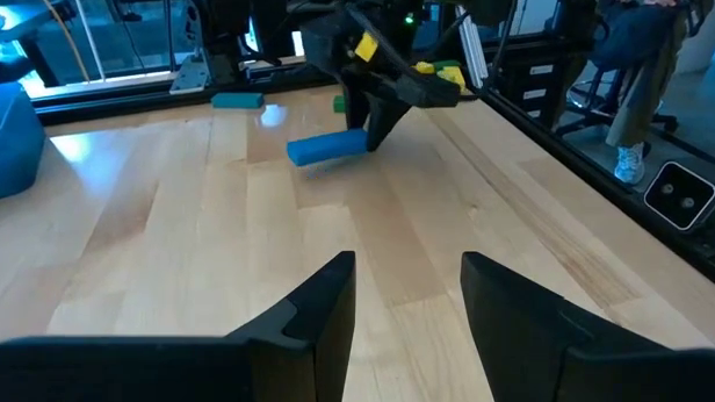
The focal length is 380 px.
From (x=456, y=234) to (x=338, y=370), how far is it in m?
0.26

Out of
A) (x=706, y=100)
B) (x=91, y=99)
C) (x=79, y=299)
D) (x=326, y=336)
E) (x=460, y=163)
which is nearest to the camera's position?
(x=326, y=336)

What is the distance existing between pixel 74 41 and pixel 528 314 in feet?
8.18

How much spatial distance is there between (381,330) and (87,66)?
2406mm

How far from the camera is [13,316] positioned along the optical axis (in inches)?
10.94

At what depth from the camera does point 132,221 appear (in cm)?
35.8

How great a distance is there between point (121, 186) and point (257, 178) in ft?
0.48

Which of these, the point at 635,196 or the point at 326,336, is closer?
the point at 326,336

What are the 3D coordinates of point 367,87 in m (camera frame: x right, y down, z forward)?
(0.010, -0.114, 0.379)

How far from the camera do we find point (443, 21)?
23.73 inches

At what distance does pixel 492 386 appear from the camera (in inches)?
3.32

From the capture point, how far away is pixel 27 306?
285 mm

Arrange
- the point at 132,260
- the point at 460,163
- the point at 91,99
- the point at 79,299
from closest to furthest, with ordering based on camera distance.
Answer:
the point at 79,299 → the point at 132,260 → the point at 460,163 → the point at 91,99

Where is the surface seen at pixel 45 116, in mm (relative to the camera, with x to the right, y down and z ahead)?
(-437, -118, 533)

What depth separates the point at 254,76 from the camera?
0.61 metres

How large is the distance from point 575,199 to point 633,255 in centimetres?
7.4

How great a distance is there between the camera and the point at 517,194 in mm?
356

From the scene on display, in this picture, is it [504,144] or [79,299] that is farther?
[504,144]

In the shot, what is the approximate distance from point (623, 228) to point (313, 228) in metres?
0.27

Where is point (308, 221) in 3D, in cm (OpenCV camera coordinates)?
(-4.5, 1.9, 34.3)

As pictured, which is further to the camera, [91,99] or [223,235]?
[91,99]

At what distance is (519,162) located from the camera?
400mm

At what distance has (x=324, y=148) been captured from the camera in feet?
1.26
